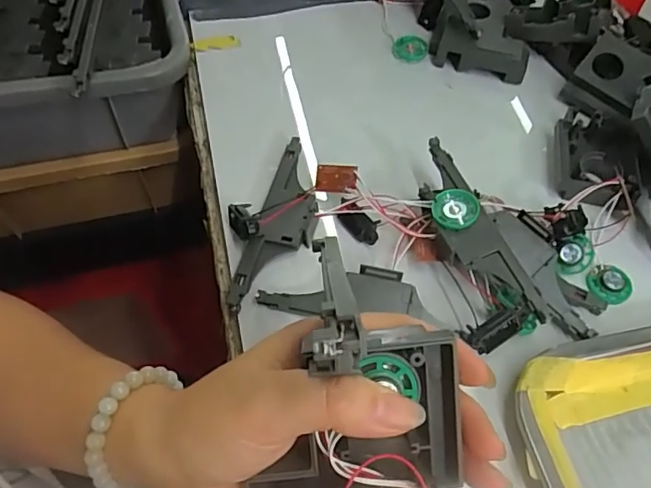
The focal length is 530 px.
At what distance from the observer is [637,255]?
1.176 ft

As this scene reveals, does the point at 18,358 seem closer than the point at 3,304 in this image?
Yes

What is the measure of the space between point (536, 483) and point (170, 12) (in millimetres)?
443

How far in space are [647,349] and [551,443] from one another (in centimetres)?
9.2

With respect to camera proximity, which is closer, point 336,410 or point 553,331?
point 336,410

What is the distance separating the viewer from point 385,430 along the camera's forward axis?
7.00 inches

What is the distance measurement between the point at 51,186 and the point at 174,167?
106mm

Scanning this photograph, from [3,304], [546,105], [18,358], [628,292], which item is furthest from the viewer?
[546,105]

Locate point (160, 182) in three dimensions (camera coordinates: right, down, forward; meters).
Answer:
(-0.159, -0.059, 0.529)

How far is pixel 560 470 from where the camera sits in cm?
25.8

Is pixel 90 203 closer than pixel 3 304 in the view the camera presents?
No

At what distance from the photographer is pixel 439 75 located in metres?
0.47

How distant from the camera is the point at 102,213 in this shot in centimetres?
55.2

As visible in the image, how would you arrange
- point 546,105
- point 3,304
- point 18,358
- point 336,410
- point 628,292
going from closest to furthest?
point 336,410, point 18,358, point 3,304, point 628,292, point 546,105

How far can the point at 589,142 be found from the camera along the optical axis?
0.41 m

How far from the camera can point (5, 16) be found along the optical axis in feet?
1.57

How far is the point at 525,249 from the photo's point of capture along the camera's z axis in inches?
13.10

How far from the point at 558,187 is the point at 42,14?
460 millimetres

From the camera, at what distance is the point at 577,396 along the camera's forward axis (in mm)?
298

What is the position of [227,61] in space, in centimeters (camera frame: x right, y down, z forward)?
(-8.3, -15.3, 46.4)

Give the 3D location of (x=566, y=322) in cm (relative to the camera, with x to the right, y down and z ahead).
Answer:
(14.6, 4.7, 31.4)

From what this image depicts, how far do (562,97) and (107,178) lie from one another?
0.40m
